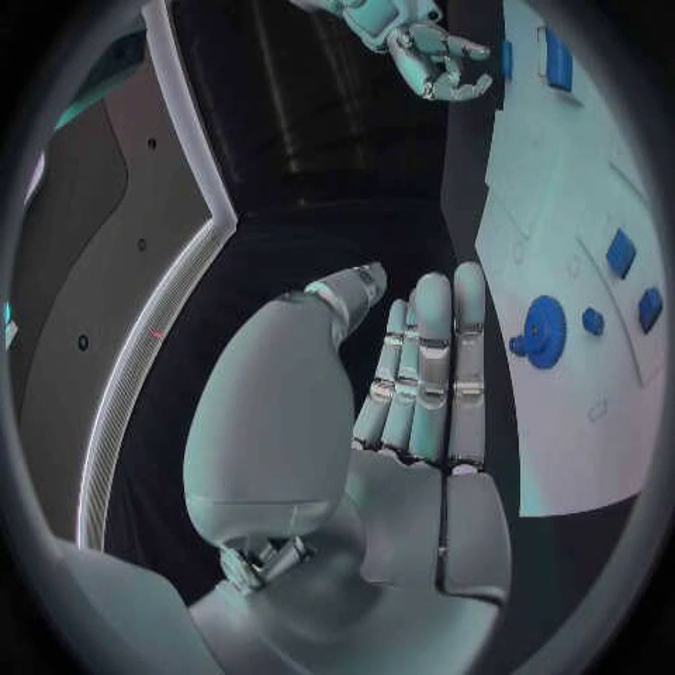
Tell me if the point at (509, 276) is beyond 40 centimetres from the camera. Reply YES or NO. NO.
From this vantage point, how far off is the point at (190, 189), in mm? Around 1431 millimetres.
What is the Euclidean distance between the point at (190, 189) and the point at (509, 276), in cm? Around 248 centimetres.
